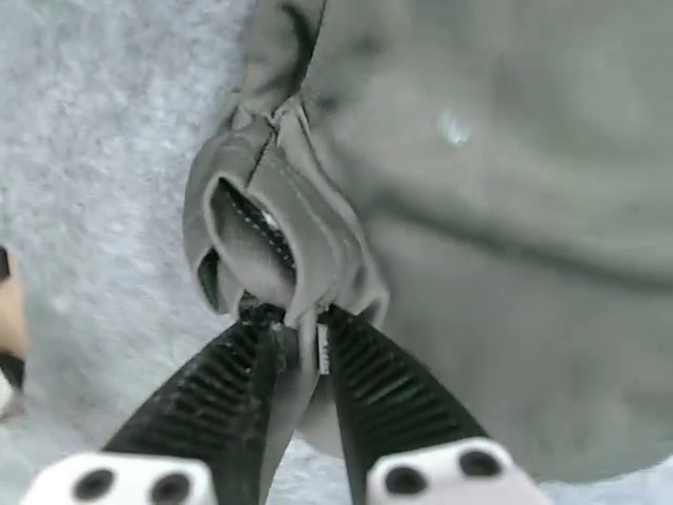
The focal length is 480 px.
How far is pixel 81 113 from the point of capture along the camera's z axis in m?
0.142

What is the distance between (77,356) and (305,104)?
0.130m

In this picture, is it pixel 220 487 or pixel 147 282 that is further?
pixel 147 282

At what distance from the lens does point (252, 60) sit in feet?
0.433

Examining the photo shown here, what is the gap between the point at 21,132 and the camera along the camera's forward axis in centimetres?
14.4

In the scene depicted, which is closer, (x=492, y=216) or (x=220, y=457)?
(x=220, y=457)

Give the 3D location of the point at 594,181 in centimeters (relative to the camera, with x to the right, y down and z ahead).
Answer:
(7.6, -1.9, 13.9)

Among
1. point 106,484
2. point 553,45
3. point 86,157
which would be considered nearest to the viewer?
point 106,484

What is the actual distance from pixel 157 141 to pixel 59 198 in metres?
0.039

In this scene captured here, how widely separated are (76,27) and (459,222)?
4.82 inches

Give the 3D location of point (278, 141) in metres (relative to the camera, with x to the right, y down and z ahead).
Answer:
(-0.015, -0.030, 0.137)

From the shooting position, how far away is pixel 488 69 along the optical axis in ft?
0.430

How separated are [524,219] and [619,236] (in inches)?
1.12

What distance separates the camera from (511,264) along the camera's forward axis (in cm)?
15.3

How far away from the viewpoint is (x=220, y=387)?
0.320 ft

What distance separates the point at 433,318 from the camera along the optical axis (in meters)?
0.162

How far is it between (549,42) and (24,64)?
14.5cm

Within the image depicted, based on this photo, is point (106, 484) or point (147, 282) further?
point (147, 282)

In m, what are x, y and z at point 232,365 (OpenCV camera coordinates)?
(-0.021, 0.026, 0.105)

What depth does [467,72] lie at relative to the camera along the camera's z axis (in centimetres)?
13.1

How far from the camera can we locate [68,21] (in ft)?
0.429

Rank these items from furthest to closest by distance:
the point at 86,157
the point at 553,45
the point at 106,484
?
the point at 86,157 > the point at 553,45 > the point at 106,484
